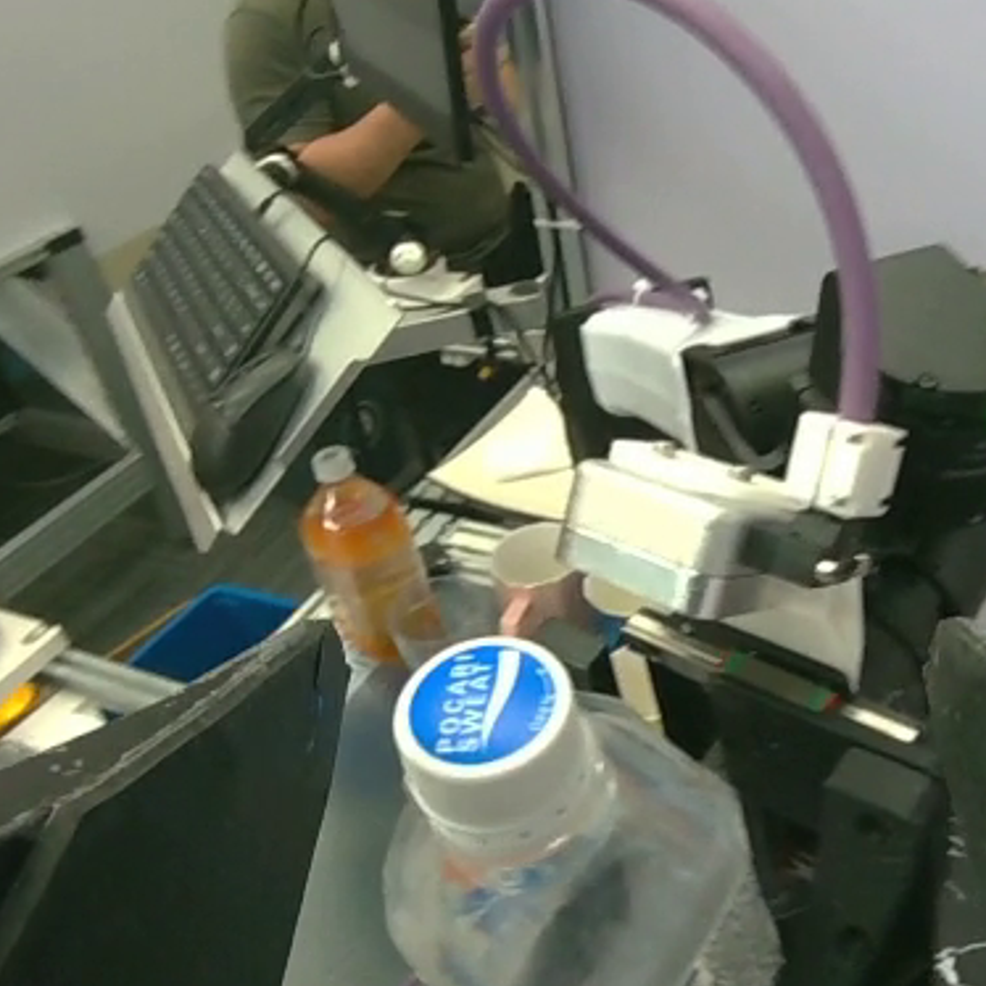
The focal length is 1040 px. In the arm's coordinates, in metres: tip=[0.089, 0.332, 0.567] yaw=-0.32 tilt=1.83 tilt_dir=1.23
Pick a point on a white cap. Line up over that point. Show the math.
White cap: pixel (491, 734)
Where the gripper would land: (655, 857)
Offset right in the picture ≈ -0.024 m
Offset up in the picture ≈ 0.002 m
Picture right, in the arm's axes = (cos(yaw), sin(yaw)) = (cos(-0.32), sin(-0.32)) = (0.949, -0.315)
Picture up, in the arm's axes = (-sin(yaw), cos(yaw)) = (0.315, 0.949)
Move = offset right · picture right + offset up · picture up = -0.024 · (0.949, -0.315) + 0.002 · (0.315, 0.949) = (-0.022, 0.009) m
Goal = tip + move = (0.089, 0.332) + (-0.022, 0.009) = (0.067, 0.341) m
Distance to move = √((-0.022)² + 0.009²) = 0.024 m
Lined up before moving (within 0.02 m)? 0.024 ≥ 0.02, so no
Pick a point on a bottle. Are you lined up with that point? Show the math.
Bottle: pixel (573, 902)
Where the gripper would land: (655, 857)
Offset right in the picture ≈ -0.015 m
Offset up in the picture ≈ -0.007 m
Picture right, in the arm's axes = (cos(yaw), sin(yaw)) = (cos(-0.32), sin(-0.32)) = (0.949, -0.315)
Picture up, in the arm's axes = (-sin(yaw), cos(yaw)) = (0.315, 0.949)
Move = offset right · picture right + offset up · picture up = -0.015 · (0.949, -0.315) + (-0.007) · (0.315, 0.949) = (-0.016, -0.002) m
Goal = tip + move = (0.089, 0.332) + (-0.016, -0.002) = (0.073, 0.330) m
Distance to move = √((-0.016)² + (-0.002)²) = 0.016 m
Lined up (within 0.02 m)? 0.016 < 0.02, so yes
